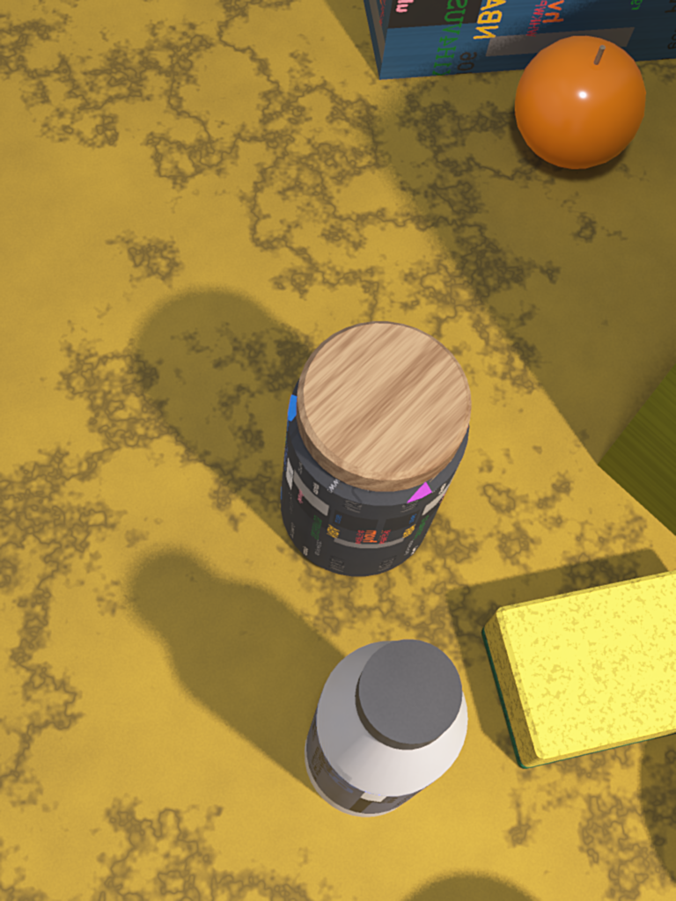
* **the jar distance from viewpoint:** 15.1 in.
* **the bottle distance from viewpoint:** 12.9 in.
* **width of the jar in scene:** 2.5 in.
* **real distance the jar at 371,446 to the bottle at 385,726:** 3.8 in.
